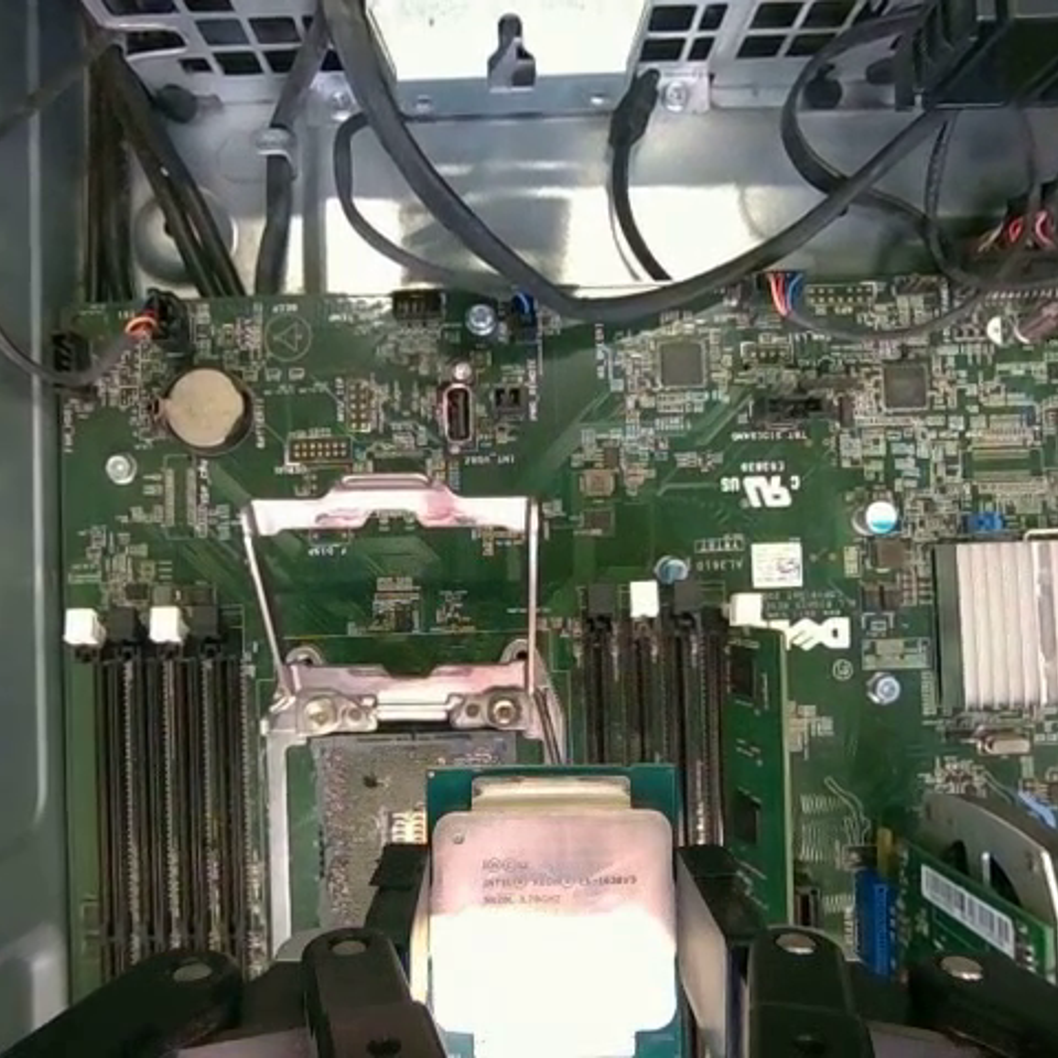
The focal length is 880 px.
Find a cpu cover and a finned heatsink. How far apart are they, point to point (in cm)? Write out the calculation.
Cpu cover: at (393, 512), depth ≈ 22.2 cm
Finned heatsink: at (1039, 624), depth ≈ 21.2 cm
Difference across the image ≈ 16.1 cm
Depth difference = 22.2 - 21.2 = 1.0 cm
Total distance = √(difference across the image² + depth difference²) = √(16.1² + 1.0²) = 16.1 cm
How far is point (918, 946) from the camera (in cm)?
19.6
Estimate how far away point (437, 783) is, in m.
0.158
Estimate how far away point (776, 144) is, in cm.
24.3
